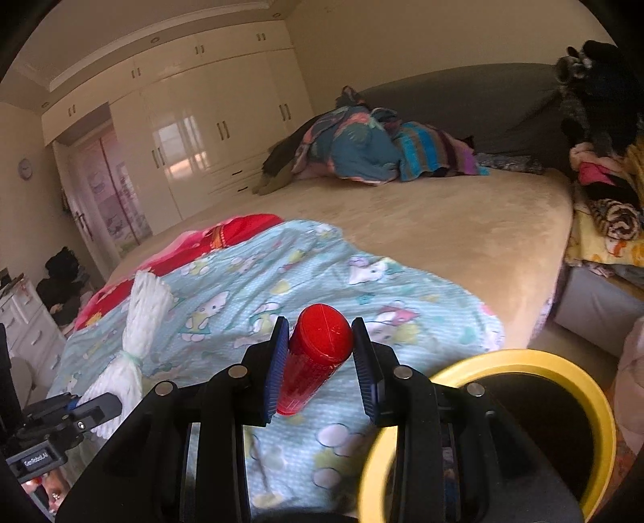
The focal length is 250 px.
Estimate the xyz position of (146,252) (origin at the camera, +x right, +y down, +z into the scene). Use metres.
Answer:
(-1.017, -0.067, 1.186)

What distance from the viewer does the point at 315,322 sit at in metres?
0.112

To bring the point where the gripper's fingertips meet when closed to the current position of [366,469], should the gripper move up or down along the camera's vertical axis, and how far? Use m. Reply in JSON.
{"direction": "down", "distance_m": 0.136}

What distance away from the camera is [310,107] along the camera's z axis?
8.986ft

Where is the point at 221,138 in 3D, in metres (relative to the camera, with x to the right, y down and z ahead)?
(-1.114, -1.422, 2.377)

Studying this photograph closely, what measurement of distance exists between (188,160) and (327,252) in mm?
2559

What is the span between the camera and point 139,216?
109.84 inches

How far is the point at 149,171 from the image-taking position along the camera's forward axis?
2.081m

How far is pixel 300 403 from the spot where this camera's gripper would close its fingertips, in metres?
0.053

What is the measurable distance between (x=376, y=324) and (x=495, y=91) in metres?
1.467

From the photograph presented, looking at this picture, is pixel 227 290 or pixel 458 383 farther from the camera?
pixel 227 290

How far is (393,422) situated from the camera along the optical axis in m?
0.062

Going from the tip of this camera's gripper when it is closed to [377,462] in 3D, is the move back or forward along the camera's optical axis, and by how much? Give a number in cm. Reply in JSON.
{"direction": "forward", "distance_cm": 2.7}

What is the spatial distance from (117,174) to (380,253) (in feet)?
12.231

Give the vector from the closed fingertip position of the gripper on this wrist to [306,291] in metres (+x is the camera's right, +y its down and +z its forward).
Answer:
(-0.024, 0.011, 0.301)

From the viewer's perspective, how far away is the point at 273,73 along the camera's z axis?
2347mm

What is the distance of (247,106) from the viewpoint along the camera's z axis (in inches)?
93.54

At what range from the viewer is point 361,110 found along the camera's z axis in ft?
3.433

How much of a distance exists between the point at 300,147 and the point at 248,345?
136.0 cm

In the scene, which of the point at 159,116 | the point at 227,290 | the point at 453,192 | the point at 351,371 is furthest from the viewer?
the point at 159,116

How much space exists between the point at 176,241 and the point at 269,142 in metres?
2.223

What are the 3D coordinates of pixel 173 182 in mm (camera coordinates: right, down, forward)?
(-1617, -901, 2278)

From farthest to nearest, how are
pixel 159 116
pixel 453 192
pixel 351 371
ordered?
1. pixel 159 116
2. pixel 453 192
3. pixel 351 371

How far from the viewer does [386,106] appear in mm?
1598

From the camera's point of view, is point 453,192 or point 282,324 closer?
point 282,324

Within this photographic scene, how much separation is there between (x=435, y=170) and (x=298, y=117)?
2435mm

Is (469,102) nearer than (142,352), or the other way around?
(142,352)
